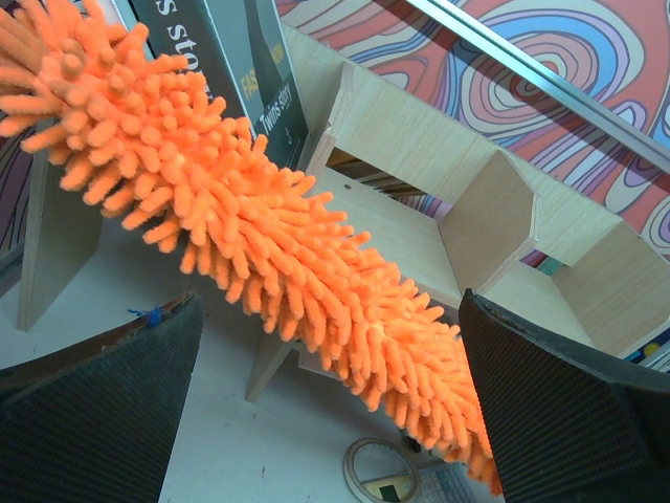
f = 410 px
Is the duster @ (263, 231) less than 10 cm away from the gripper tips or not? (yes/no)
yes
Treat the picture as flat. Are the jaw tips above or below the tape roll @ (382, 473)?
above
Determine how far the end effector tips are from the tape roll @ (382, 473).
43.6 cm
